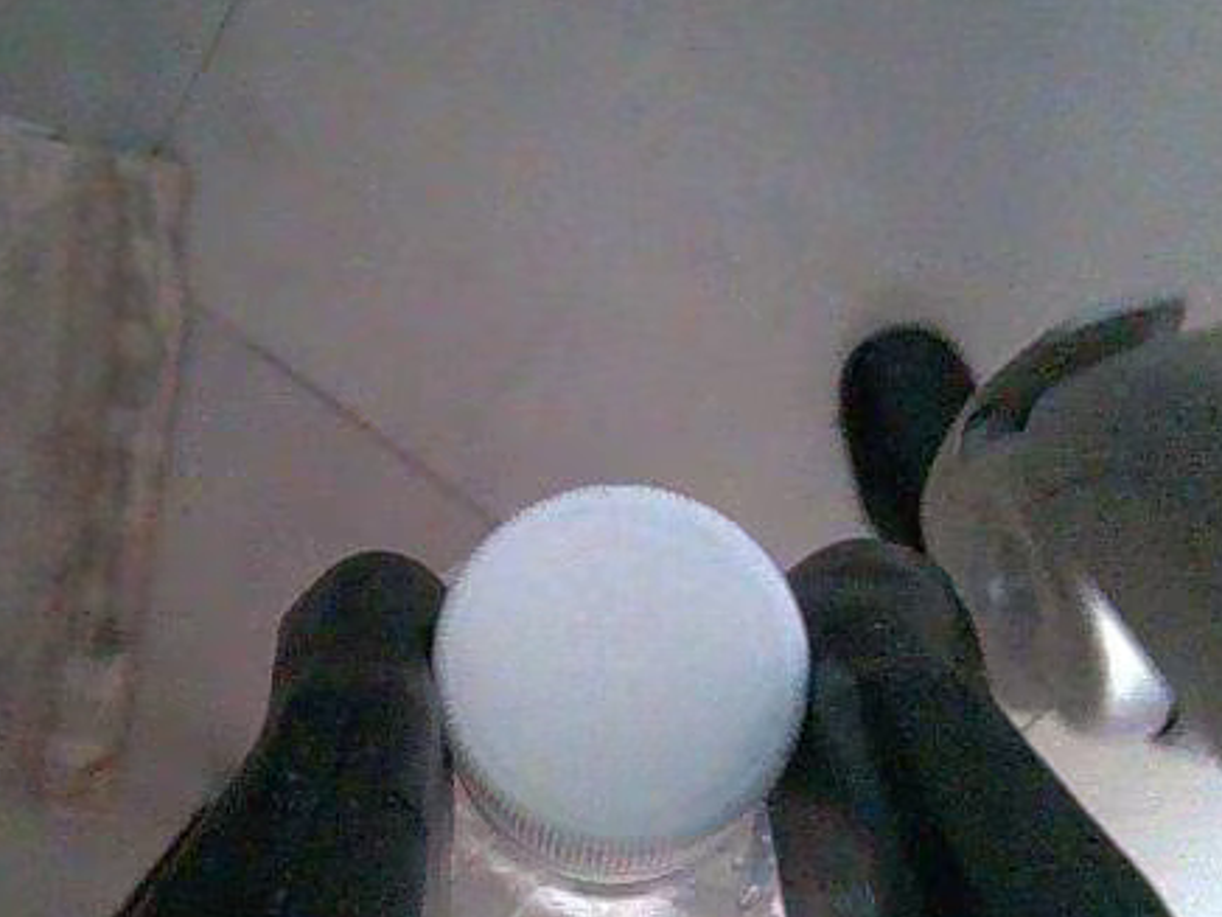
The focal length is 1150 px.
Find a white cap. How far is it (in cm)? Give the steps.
Pixel: (618, 643)
Opposite edges: (466, 781), (773, 564)
Size in the image = √((773 − 466)² + (781 − 564)²) = 376 px
Physical size ≈ 2.8 cm
Depth = focal length × physical size / size in the image = 1150 × 2.8 / 376 = 8.6 cm
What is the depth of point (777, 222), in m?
0.592
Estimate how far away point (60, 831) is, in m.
0.727
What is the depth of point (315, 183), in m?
0.627
